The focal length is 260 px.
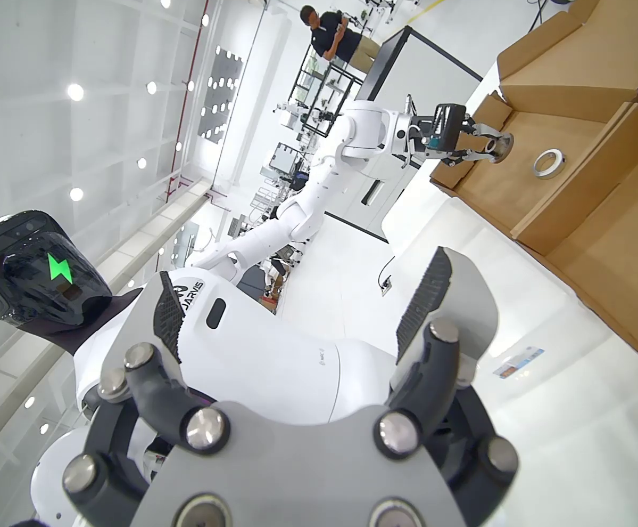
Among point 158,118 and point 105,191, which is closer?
point 105,191

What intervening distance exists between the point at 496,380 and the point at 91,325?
2.212ft

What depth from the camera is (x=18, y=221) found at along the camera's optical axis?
0.371 metres

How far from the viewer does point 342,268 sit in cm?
344.0

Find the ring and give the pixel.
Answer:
(548,162)

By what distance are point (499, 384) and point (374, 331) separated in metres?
1.867

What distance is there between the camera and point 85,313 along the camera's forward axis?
42.7 cm

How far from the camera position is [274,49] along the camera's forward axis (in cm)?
562.9

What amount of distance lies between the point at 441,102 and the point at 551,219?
2.649ft

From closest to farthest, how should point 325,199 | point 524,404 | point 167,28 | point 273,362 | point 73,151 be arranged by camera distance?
point 524,404 < point 273,362 < point 325,199 < point 73,151 < point 167,28

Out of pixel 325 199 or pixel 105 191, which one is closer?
pixel 325 199

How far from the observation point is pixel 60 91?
3.257m

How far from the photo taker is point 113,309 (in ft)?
1.456

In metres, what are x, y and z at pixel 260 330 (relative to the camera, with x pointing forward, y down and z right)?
(0.482, 0.128, -0.116)

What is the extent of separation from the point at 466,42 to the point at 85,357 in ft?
10.712

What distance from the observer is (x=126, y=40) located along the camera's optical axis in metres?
3.904

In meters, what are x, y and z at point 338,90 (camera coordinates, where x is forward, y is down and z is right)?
(5.096, -3.536, 0.356)

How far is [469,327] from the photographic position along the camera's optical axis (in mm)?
81
